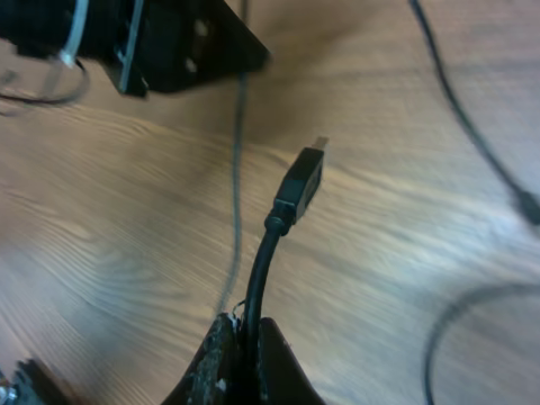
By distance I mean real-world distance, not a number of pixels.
d(the spot at (272, 174), the spot at (28, 91)) ... 549 mm
the spot at (74, 43) z distance from camera ... 173 mm
deeper object, the spot at (331, 47) vs the spot at (73, 351) ... the spot at (73, 351)
the spot at (28, 91) vs the spot at (272, 174) closest ... the spot at (272, 174)
the spot at (331, 47) / the spot at (74, 43) distance ... 220 mm
